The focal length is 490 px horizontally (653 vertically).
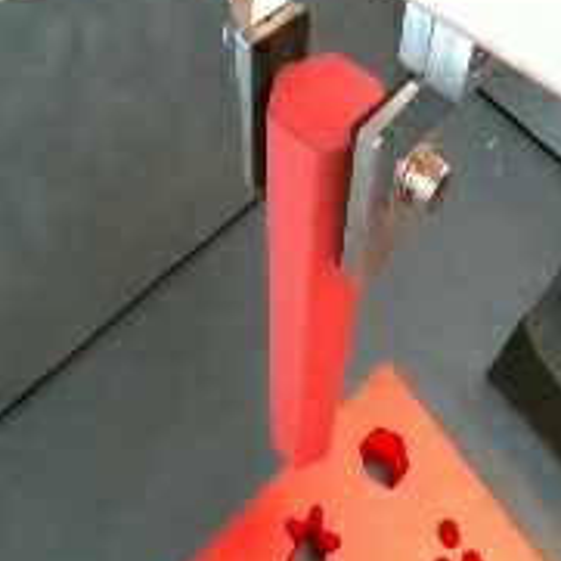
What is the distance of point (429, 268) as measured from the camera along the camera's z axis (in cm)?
47.5

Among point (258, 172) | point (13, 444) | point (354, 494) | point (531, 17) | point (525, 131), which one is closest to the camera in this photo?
point (531, 17)

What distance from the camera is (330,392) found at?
214 millimetres

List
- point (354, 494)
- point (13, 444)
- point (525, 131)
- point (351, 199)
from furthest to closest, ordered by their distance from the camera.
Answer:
1. point (525, 131)
2. point (13, 444)
3. point (354, 494)
4. point (351, 199)

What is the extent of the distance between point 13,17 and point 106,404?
23.9 cm

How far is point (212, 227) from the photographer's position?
475mm

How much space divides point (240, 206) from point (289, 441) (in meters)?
0.281

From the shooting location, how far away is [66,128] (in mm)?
402

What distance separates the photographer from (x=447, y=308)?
0.455 meters

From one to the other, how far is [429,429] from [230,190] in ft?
0.827

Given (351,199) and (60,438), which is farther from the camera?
(60,438)

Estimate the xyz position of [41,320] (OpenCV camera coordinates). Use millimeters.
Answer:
(-199, 25, 404)

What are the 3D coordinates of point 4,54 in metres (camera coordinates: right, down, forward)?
(-0.211, -0.130, 0.375)

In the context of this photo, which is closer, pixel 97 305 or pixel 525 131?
pixel 97 305

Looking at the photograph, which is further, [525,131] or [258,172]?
[525,131]

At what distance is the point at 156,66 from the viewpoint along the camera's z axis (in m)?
0.435

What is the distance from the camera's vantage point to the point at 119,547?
1.172 feet

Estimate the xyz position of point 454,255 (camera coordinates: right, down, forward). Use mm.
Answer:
(173, -18, 482)

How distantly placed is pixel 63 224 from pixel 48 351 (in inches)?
3.21

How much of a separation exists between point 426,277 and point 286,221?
1.150ft

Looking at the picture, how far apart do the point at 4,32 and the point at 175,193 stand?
0.160 m

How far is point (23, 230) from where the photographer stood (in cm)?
39.1

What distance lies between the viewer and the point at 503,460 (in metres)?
0.393
